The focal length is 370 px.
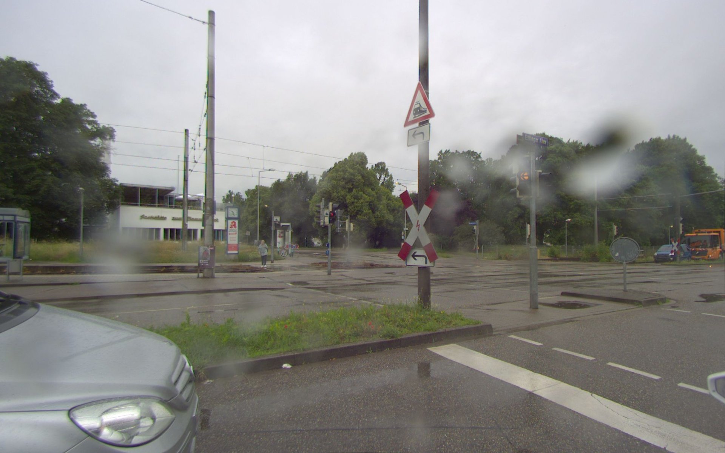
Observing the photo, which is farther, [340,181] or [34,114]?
[340,181]

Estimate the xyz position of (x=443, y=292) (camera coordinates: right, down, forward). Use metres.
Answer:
(1.37, 1.06, 6.48)

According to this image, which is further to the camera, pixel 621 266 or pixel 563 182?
pixel 563 182

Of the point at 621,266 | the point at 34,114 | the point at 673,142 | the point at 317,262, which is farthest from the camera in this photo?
the point at 673,142

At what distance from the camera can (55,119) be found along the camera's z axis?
3630cm

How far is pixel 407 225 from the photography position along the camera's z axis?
6.82 m

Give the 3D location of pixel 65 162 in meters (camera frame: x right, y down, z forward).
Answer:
(-30.49, -6.57, 37.80)

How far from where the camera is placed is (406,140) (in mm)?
7150

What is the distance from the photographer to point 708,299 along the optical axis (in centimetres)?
863

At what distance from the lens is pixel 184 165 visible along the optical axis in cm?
2723

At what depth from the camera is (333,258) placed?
27.5m

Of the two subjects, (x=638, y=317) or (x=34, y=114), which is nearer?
(x=638, y=317)

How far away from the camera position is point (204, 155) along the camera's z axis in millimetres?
15233

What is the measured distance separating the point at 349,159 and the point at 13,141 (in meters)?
42.1

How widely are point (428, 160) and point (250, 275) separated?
6902 centimetres

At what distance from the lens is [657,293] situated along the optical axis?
29.6 ft

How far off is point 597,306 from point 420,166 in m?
73.1

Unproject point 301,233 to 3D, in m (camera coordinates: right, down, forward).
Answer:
(-13.45, 0.86, 77.88)

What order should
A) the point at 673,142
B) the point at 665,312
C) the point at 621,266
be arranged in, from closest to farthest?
the point at 665,312 → the point at 621,266 → the point at 673,142

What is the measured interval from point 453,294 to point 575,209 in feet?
166

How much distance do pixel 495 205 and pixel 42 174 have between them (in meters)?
51.9

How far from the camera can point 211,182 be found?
1546 centimetres

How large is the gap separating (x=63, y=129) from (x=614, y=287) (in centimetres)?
4767
